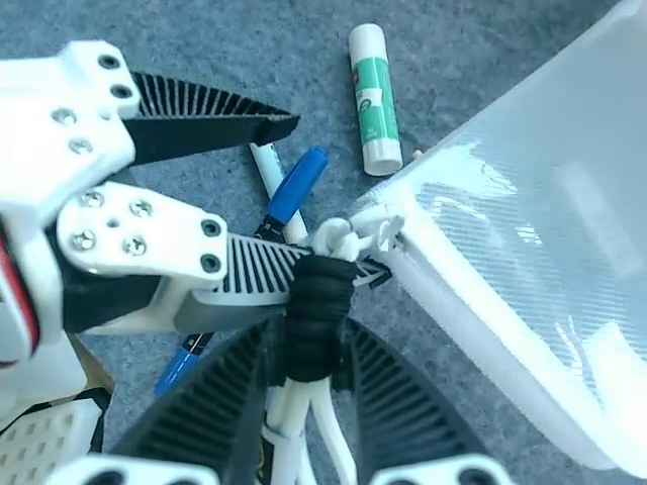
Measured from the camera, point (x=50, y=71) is 11.9 centimetres away.
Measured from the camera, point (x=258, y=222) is 24.1 centimetres away.
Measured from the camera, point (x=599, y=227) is 22.2 centimetres away.
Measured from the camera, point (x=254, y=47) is 27.1 centimetres away.
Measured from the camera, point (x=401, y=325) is 22.3 centimetres away.
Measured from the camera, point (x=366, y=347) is 11.3 centimetres away.
